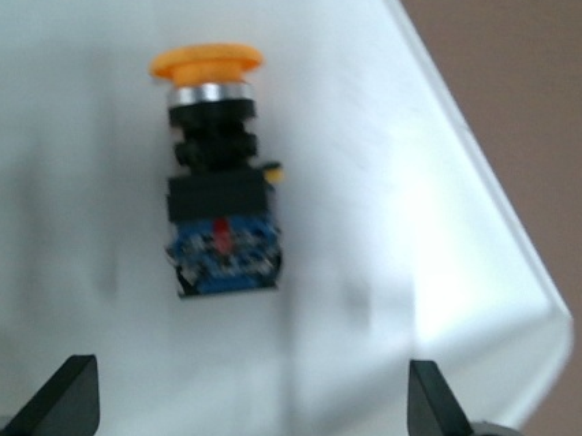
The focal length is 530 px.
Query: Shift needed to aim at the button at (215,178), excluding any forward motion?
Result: 0.6 inches left, 2.3 inches up
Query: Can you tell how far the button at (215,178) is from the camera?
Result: about 7.1 inches
